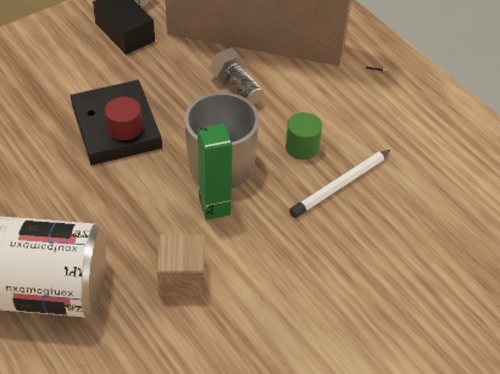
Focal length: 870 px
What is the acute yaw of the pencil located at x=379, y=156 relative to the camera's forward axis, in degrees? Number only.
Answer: 48
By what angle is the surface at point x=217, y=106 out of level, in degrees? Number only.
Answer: 89
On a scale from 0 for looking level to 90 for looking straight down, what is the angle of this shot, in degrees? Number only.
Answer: 50
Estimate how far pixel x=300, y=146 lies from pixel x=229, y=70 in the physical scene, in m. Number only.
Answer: 0.12
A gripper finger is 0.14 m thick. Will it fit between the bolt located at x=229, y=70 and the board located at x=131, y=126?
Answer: No.
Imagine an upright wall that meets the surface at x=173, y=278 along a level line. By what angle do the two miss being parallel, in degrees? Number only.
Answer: 1
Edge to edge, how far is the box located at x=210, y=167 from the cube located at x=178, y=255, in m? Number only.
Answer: 0.04
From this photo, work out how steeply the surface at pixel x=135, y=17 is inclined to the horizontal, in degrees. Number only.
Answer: 0
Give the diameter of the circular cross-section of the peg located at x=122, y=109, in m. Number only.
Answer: 0.03
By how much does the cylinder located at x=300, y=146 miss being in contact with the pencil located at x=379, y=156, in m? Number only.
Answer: 0.04
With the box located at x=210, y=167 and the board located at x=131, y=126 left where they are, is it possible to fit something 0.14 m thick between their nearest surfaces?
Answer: No.
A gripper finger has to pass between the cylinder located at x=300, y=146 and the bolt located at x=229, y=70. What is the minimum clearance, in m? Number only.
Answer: 0.05
